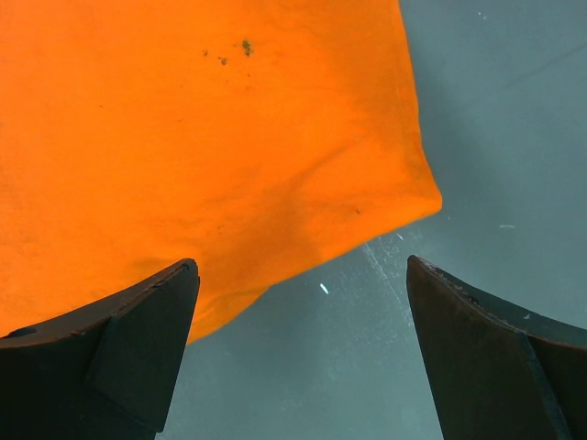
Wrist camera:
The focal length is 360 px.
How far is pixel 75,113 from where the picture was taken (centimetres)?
Around 23.1 centimetres.
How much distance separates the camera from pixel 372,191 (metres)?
Around 0.238 metres.
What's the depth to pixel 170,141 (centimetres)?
Around 23.4 centimetres.
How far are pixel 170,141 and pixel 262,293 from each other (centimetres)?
Around 11.6 centimetres.
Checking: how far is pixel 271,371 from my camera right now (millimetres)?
Around 216 millimetres.
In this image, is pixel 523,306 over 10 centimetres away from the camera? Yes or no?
Yes.
